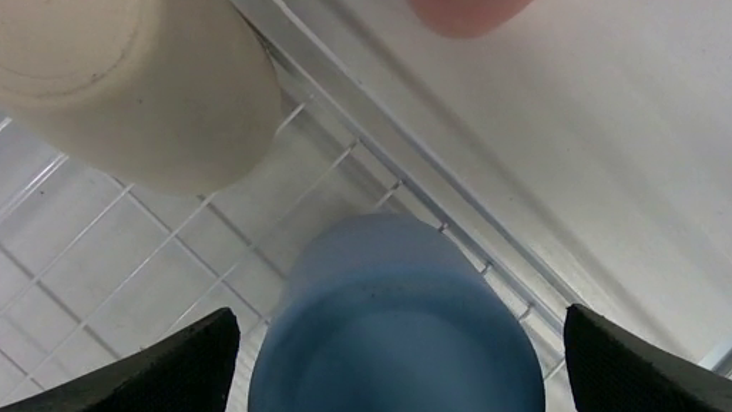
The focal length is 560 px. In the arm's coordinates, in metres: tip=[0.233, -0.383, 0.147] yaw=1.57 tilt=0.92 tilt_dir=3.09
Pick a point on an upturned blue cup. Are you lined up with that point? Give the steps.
Upturned blue cup: at (395, 389)
Going straight down, the gripper lands at: (396, 318)
Gap right in the picture ≈ -0.002 m
Gap up in the picture ≈ -0.011 m
Picture right, in the arm's axes = (cos(yaw), sin(yaw)) = (cos(1.57), sin(1.57)) = (0.001, 1.000)
Picture up, in the arm's axes = (-sin(yaw), cos(yaw)) = (-1.000, 0.001)
Move = gap right × picture right + gap up × picture up = -0.002 × (0.001, 1.000) + (-0.011) × (-1.000, 0.001) = (0.011, -0.002) m
New position = tip + move = (0.233, -0.383) + (0.011, -0.002) = (0.244, -0.385) m
Distance to move = √(0.011² + (-0.002)²) = 0.011 m
Lined up (within 0.02 m)? 0.011 < 0.02, so yes
